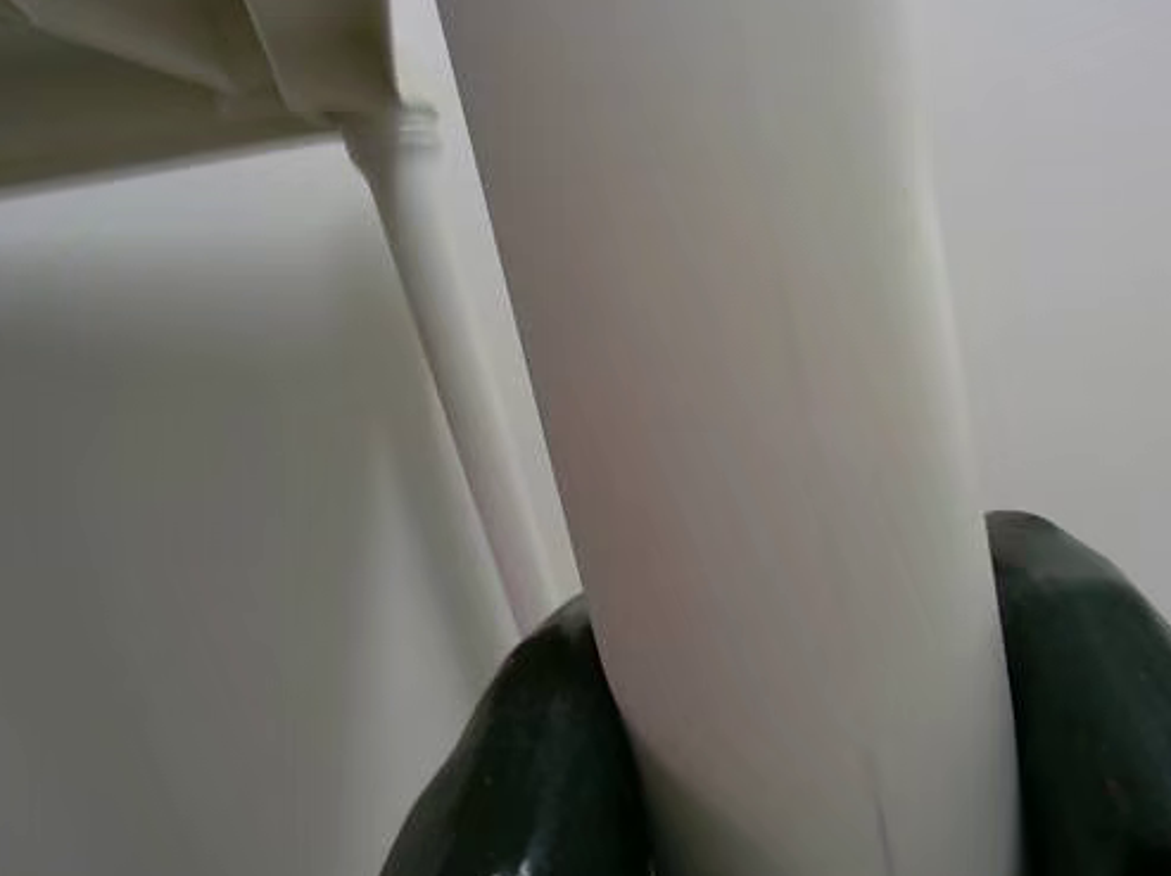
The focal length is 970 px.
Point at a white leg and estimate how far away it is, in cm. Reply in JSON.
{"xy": [692, 127], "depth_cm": 5.8}
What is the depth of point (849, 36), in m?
0.060
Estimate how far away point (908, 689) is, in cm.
6.3
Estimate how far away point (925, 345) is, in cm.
6.5
